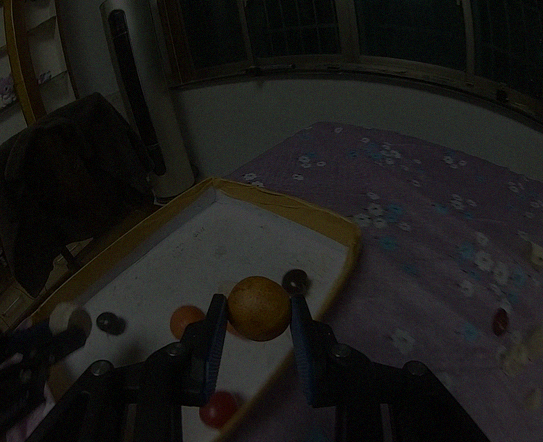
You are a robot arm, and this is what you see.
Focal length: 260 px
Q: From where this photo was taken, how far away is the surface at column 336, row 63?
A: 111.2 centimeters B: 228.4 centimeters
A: A
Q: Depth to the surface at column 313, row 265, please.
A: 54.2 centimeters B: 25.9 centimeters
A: B
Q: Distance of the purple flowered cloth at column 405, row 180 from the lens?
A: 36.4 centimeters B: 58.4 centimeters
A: A
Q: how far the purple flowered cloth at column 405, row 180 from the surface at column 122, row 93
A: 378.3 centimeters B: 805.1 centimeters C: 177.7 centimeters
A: C
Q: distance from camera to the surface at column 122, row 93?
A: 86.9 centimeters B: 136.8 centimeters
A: B
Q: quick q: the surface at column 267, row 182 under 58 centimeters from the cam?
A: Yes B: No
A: A
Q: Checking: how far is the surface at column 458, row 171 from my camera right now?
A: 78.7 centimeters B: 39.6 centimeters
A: B
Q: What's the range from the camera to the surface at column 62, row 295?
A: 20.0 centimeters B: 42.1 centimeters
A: A
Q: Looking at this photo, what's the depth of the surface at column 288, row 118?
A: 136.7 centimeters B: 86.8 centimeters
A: A
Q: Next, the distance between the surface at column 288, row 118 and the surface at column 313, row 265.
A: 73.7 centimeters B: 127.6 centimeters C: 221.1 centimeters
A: B
